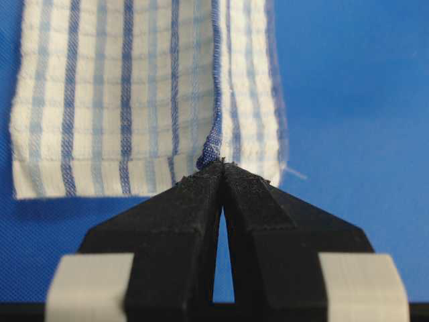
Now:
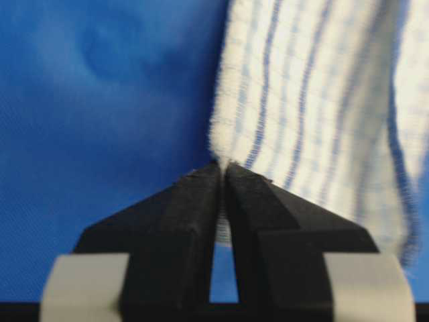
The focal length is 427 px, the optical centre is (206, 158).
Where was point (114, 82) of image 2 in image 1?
out of view
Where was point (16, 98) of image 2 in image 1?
out of view
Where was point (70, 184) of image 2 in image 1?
out of view
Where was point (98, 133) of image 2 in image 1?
out of view
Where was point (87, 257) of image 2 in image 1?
on the gripper
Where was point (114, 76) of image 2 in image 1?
out of view
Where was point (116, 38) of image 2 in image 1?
out of view
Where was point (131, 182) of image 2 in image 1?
out of view
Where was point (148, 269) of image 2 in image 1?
on the gripper
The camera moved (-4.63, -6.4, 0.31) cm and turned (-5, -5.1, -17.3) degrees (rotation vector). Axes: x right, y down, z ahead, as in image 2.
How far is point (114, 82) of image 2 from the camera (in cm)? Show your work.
Same point in image 1: out of view, so can't triangulate
Depth ≈ 20.2 cm
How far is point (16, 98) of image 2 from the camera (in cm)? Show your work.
Same point in image 1: out of view, so can't triangulate
Depth ≈ 19.2 cm
